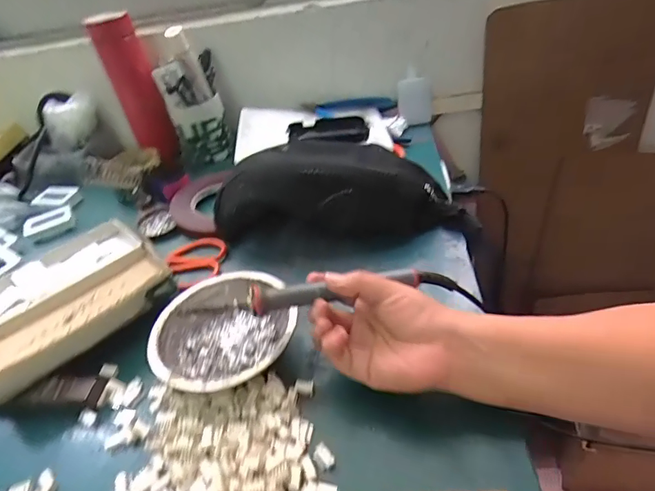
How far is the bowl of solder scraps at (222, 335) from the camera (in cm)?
40.3
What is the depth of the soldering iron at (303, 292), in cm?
36.5
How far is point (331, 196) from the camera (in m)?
0.495
